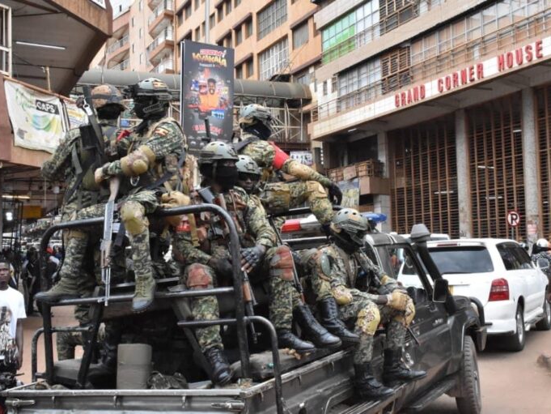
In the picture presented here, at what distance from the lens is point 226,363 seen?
3668 mm

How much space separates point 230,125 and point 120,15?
6195 centimetres

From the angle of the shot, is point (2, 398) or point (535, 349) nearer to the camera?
point (2, 398)

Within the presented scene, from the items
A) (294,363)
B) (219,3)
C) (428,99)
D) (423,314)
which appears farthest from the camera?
(219,3)

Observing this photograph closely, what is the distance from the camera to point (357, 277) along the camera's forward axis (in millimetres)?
5257

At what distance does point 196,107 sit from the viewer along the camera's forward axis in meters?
15.4

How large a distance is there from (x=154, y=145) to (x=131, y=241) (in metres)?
0.71

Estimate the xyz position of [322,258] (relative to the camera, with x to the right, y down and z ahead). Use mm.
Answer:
(323, 351, 4668)

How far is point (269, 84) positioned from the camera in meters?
34.5

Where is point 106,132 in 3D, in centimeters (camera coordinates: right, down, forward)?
(-115, -51, 461)

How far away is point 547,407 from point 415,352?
7.35 feet

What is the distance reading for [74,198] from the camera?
15.5 feet

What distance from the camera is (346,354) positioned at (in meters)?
4.43

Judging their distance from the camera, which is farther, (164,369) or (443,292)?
(443,292)

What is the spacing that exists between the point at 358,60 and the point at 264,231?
24.7 meters

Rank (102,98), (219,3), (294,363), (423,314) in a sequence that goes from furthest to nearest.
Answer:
(219,3) → (423,314) → (102,98) → (294,363)

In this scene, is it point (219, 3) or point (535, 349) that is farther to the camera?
point (219, 3)

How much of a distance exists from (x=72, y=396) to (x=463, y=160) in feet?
73.5

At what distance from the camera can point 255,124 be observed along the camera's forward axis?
5379 millimetres

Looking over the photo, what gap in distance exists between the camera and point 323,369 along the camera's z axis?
13.6 feet

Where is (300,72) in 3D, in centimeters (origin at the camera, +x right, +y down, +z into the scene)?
(134, -718, 3622)

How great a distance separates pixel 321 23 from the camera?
3084 cm

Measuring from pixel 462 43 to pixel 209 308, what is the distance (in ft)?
68.9
